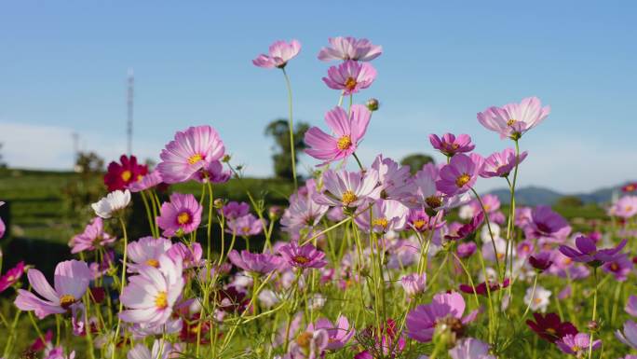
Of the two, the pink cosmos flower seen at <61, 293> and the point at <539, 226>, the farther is the point at <539, 226>.
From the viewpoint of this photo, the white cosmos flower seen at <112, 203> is 43 in away.
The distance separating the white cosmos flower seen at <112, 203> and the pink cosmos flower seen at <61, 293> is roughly 8 in.
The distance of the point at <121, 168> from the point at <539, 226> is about 23 in.
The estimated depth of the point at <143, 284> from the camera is 32 in.
